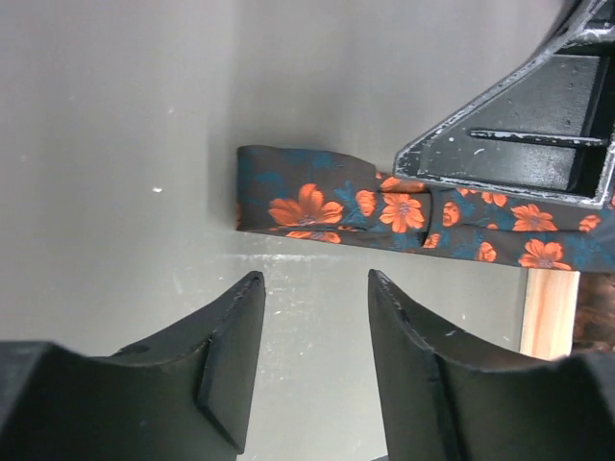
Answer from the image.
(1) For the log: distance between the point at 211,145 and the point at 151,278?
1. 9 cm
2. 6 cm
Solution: 1
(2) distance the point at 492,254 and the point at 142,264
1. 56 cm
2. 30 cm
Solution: 2
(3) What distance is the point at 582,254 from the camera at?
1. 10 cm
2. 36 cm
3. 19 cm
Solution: 2
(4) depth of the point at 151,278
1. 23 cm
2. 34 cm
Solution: 1
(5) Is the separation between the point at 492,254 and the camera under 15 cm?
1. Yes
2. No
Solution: 2
